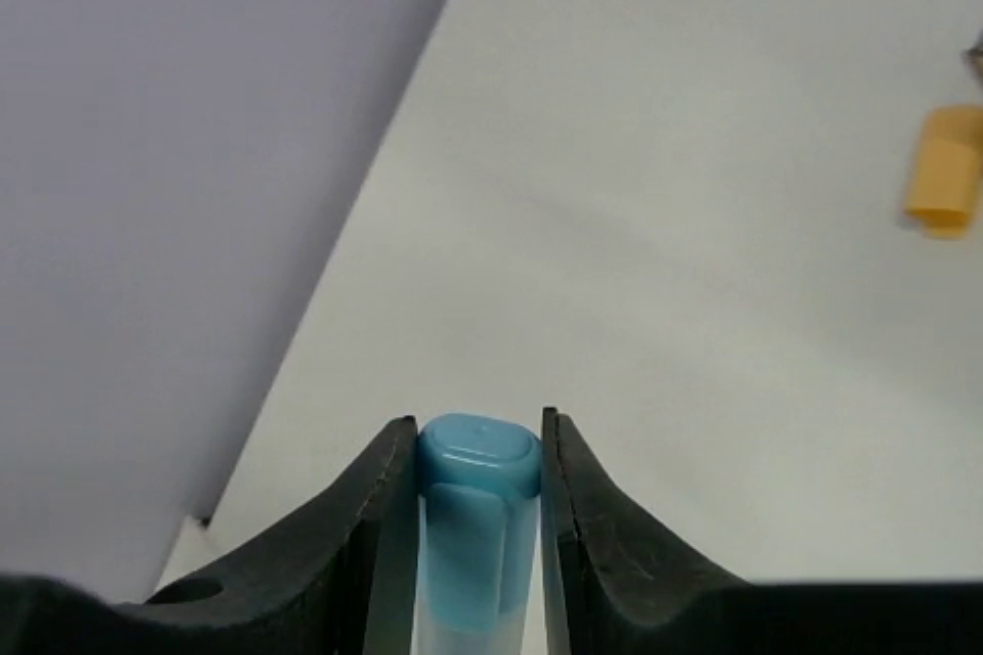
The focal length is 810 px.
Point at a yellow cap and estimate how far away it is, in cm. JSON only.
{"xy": [951, 162], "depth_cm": 28.3}
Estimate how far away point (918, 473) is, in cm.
28.1
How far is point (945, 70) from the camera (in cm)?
31.0
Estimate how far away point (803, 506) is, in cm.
30.5
